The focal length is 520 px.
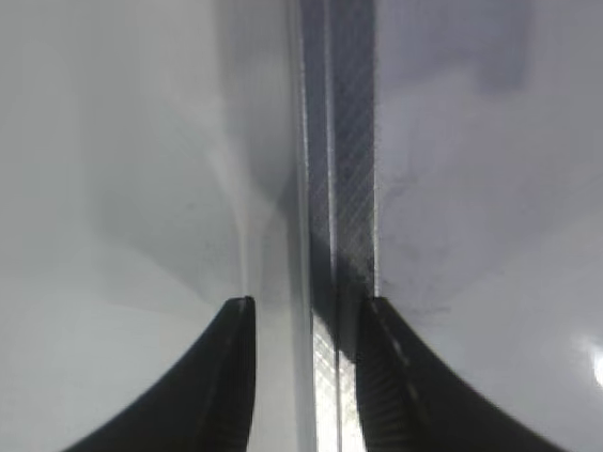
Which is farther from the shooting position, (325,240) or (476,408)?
(325,240)

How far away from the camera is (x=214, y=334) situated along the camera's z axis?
99 mm

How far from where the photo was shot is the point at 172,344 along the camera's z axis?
144mm

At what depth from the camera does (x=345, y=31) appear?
0.371 ft

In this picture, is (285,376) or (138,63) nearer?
(138,63)

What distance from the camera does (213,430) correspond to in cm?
7.3

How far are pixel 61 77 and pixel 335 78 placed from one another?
0.206ft

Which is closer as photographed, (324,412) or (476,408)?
(476,408)

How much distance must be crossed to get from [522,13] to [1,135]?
0.124 meters

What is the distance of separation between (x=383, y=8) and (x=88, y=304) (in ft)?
0.338

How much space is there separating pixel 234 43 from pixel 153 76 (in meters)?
0.021

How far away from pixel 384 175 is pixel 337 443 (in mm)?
75

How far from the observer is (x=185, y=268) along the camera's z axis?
0.453ft

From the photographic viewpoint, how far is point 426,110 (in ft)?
0.415

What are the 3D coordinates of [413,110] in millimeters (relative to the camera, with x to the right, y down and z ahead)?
(27, -28, 126)

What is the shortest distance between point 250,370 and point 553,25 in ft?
0.342

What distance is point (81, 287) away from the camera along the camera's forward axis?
0.136 m

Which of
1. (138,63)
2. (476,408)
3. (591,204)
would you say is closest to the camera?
(476,408)

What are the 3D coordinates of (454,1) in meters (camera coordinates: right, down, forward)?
(0.035, -0.051, 0.118)

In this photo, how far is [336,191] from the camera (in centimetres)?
12.6

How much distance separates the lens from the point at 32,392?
0.472ft

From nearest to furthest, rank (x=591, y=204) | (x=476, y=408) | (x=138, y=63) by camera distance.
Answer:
(x=476, y=408)
(x=138, y=63)
(x=591, y=204)

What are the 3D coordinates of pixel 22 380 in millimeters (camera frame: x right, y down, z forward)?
(-74, 41, 142)
